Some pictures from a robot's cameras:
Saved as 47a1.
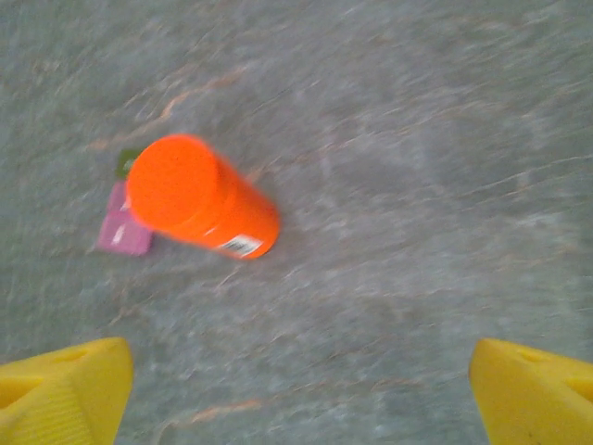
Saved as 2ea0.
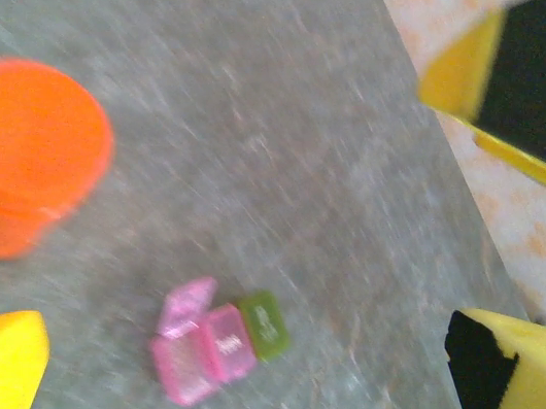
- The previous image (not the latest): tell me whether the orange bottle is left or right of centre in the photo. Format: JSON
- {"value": "left"}
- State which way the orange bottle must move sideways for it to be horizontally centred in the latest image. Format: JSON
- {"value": "right"}
